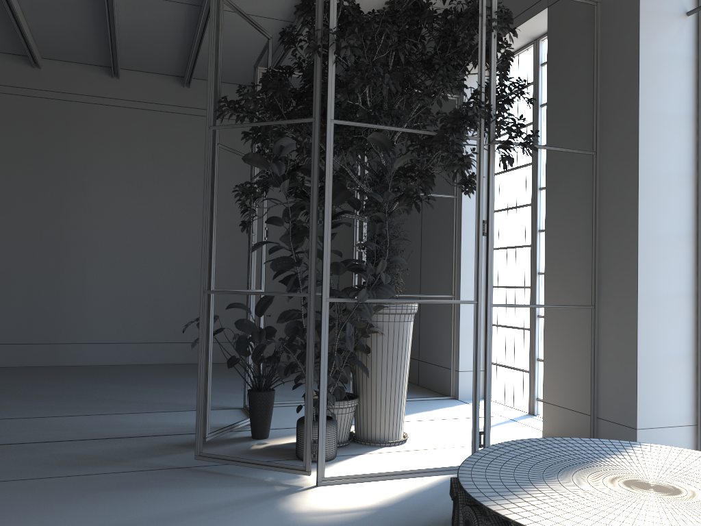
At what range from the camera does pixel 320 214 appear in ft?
12.4

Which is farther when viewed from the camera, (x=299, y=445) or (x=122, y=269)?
(x=122, y=269)

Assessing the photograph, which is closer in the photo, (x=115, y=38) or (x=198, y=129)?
(x=115, y=38)

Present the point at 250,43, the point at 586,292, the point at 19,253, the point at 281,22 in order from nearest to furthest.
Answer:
1. the point at 586,292
2. the point at 281,22
3. the point at 250,43
4. the point at 19,253

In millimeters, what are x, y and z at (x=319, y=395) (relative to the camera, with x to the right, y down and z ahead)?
(-191, 812, 3724)

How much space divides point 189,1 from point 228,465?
5099 mm

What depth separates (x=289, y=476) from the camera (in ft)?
12.7

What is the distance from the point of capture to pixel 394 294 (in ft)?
12.6

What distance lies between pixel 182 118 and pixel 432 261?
14.8 feet

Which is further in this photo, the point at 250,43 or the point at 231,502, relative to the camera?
the point at 250,43

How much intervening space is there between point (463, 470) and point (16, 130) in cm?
809

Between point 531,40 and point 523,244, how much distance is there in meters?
2.08

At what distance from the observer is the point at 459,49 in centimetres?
465

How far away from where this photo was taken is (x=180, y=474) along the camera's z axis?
387cm

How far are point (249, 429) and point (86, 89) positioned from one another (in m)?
6.09

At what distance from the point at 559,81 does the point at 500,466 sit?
10.9ft

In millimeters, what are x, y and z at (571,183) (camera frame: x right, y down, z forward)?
(1736, -620, 4758)

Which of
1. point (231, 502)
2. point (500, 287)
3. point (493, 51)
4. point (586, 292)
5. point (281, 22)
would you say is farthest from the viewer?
point (281, 22)

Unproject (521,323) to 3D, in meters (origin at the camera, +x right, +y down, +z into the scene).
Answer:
(1.76, 0.62, 6.25)

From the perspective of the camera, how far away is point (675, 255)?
4219 millimetres

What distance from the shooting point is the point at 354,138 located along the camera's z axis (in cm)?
434

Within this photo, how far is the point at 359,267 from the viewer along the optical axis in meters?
4.73

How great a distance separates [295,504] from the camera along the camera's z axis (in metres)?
3.39
